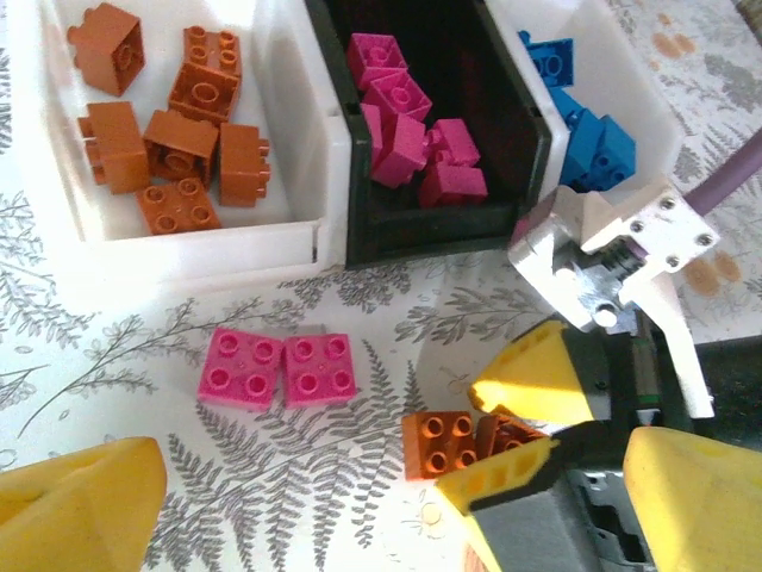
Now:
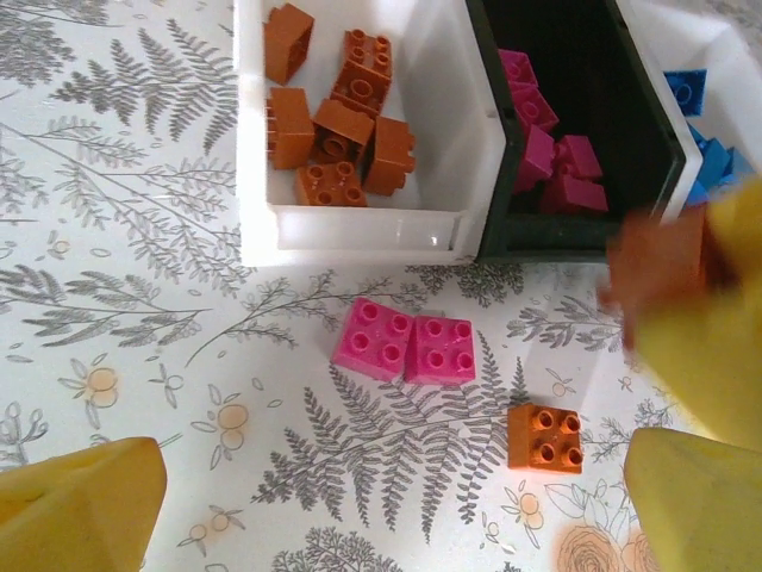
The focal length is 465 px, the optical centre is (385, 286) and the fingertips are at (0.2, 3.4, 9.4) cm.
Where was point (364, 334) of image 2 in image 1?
[223, 369]
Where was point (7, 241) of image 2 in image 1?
out of view
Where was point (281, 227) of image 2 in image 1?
[111, 264]
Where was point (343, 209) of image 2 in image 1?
[178, 236]
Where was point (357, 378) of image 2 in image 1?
[230, 413]
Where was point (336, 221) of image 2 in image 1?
[175, 249]
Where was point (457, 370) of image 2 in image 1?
[334, 390]
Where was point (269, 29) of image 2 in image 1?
[84, 33]
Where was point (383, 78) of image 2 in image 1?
[230, 78]
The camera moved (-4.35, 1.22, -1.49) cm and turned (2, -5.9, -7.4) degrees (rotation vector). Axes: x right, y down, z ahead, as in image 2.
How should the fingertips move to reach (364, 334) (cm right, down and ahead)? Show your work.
Match in image 1: (223, 369)
Lens distortion: small
Without the rotation = (223, 369) rotated by (-2, 5.9, 7.4) degrees = (264, 365)
Disparity in x = 264 - 364 = -100 px
Pixels from centre = 264 - 385 = -121 px
Depth = (focal length × move right - pixels from centre × move ahead) / disparity = (465 × (-4.35) - (-121) × (-1.49)) / (-100) = (-2022.75 - 180.29) / (-100) = -2203.04 / (-100) = 22.0 cm
Right of the camera = (x - centre x) × depth / focal length = (364 - 385) × 22.0 / 465 = -1.0 cm
Down from the camera = (y - centre y) × depth / focal length = (334 - 286) × 22.0 / 465 = 2.3 cm
Offset = (right, down, depth) - fingertips = (-1.0, 2.3, 22.0) - (0.2, 3.4, 9.4) = (-1.2, -1.1, 12.6) cm
Between the fingers? no
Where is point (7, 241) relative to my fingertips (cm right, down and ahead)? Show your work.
Match in image 1: out of view, so can't triangulate
Depth by eye ≈ 21.0 cm
Right of the camera ≈ -17.3 cm
Down from the camera ≈ -2.1 cm
Offset = (right, down, depth) - fingertips = (-17.3, -2.1, 21.0) - (0.2, 3.4, 9.4) = (-17.5, -5.5, 11.6) cm
Between the fingers? no
